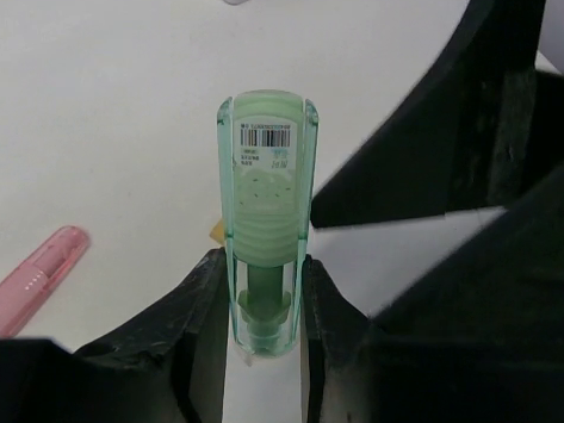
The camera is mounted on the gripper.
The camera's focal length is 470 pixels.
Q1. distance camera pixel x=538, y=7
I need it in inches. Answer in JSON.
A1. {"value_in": 5.8}

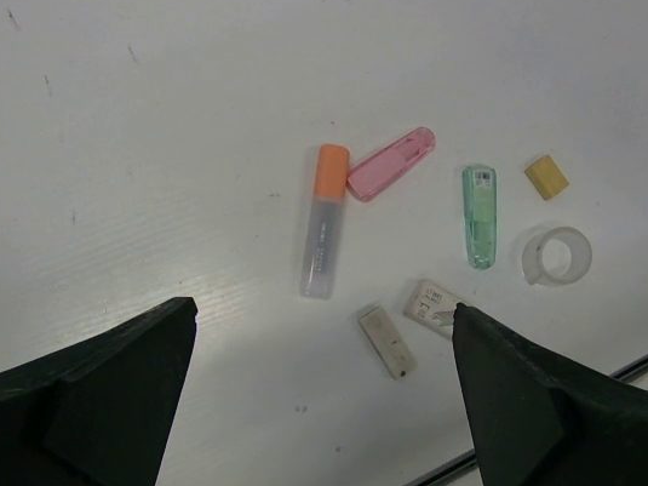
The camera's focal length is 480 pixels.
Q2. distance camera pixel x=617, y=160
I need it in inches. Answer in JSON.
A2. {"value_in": 16.6}

